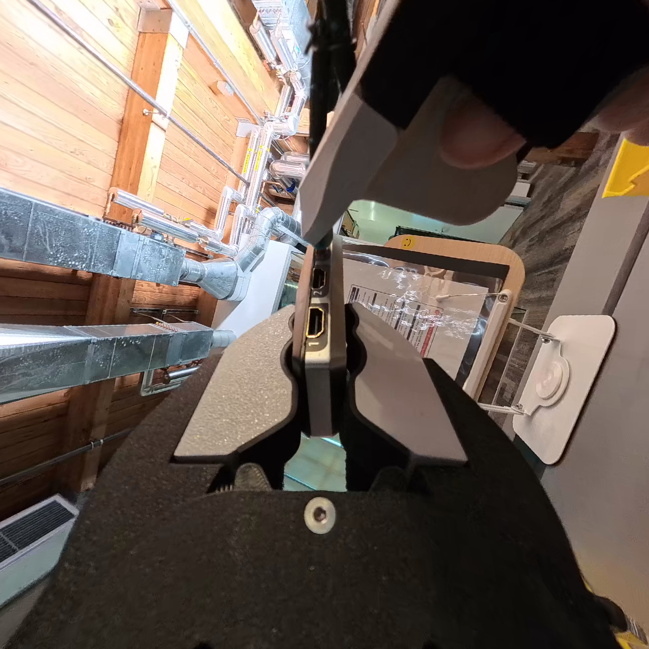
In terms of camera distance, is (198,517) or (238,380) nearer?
(198,517)

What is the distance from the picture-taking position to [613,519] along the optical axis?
0.28 m

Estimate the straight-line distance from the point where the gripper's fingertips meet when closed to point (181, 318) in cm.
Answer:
353.9

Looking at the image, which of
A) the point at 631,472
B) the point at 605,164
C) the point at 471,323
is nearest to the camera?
the point at 631,472

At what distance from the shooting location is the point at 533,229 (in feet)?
9.87

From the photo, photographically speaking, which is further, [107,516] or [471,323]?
[471,323]

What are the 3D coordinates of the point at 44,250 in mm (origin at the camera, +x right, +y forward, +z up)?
(-1482, 1442, 393)

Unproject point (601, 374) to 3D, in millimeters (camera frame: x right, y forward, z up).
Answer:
(360, 354, -64)

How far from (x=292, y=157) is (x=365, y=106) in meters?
3.91

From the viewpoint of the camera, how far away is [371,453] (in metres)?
0.07

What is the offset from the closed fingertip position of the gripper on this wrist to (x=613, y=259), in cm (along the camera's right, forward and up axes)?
(43.3, 26.4, 8.9)

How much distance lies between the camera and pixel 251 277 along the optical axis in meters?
3.18

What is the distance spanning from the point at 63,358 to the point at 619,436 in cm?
225.4

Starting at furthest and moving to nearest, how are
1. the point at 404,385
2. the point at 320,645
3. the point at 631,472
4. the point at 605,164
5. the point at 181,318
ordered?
the point at 181,318 > the point at 605,164 > the point at 631,472 > the point at 404,385 > the point at 320,645

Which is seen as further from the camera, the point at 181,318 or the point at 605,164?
the point at 181,318

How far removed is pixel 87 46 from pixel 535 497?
2.51 metres

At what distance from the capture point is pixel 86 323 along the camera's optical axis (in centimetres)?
229.0

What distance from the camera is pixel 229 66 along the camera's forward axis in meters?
2.35

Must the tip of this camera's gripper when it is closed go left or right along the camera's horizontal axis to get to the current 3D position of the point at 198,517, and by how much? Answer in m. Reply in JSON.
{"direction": "left", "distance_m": 0.021}

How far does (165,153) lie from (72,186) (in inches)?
34.09

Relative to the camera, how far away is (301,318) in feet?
0.32

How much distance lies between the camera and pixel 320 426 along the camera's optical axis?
95mm

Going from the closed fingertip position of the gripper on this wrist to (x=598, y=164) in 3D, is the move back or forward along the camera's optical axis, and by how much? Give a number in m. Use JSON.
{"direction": "forward", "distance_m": 1.917}

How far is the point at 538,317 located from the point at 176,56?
347.9cm

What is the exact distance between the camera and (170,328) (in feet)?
7.93

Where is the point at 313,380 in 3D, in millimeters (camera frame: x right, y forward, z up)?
(-3, 84, -17)

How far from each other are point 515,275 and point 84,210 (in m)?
2.80
